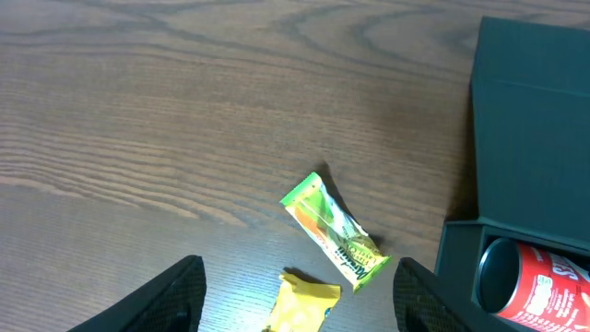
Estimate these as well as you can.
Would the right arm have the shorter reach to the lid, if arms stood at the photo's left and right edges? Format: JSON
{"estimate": "yes"}
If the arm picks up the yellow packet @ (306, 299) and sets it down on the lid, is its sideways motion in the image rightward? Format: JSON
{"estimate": "yes"}
